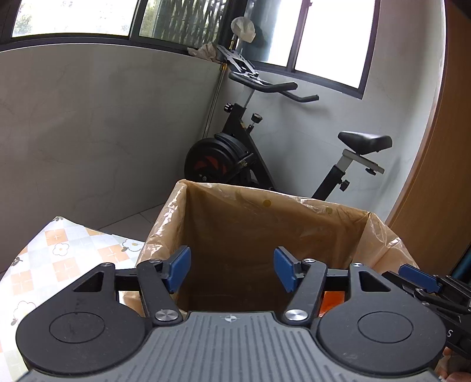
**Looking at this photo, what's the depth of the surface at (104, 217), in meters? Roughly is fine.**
1.08 m.

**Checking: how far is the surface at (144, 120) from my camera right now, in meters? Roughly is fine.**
1.03 m.

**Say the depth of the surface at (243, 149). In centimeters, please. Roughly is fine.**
109 cm.

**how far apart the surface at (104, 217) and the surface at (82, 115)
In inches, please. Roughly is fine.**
23 in.

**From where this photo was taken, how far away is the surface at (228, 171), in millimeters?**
1137 mm.

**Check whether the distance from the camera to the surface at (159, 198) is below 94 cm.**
No.

